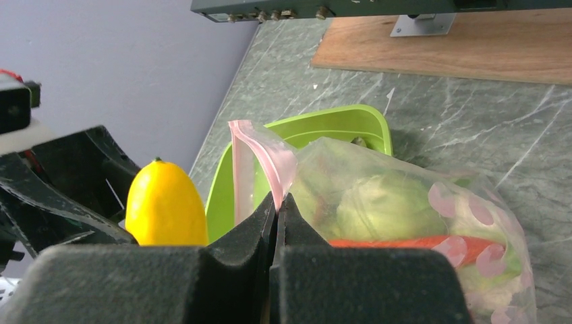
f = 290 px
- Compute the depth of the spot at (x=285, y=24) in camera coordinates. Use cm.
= 78.7
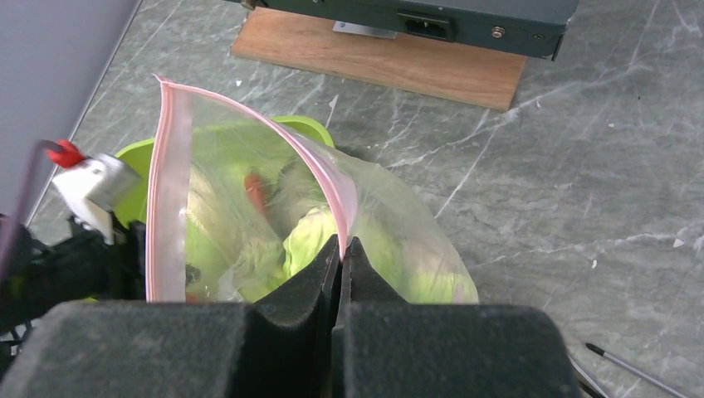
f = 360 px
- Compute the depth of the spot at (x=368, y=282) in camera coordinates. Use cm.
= 9.3
